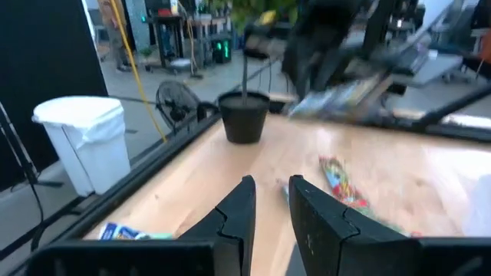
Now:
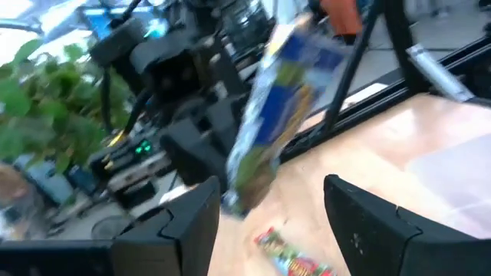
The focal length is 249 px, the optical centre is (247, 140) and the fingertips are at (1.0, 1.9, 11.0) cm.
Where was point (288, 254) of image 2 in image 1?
[342, 176]
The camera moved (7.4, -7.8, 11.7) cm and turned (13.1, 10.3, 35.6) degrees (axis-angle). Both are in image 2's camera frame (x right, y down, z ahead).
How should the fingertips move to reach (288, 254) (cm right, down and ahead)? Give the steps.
Same point in image 1: (342, 176)
Lens distortion: small
With the camera's turn undone = (342, 176) rotated by (-13.1, -10.3, -35.6) degrees = (318, 181)
Shift in y = 181 - 254 = -73 px
Pixels from centre = 181 - 140 = 41 px
Depth = (focal length * move down - pixels from centre * move ahead) / shift = (249 * (-7.8) - 41 * 11.7) / (-73) = (-1942.2 - 479.7) / (-73) = -2421.9 / (-73) = 33.2 cm
Right of the camera = (x - centre x) * depth / focal length = (288 - 247) * 33.2 / 249 = 5.5 cm
Down from the camera = (y - centre y) * depth / focal length = (254 - 140) * 33.2 / 249 = 15.2 cm
Offset = (right, down, depth) - fingertips = (5.5, 15.2, 33.2) - (1.0, 1.9, 11.0) = (4.5, 13.3, 22.2) cm
If I closed now, would that point be between the fingertips? no
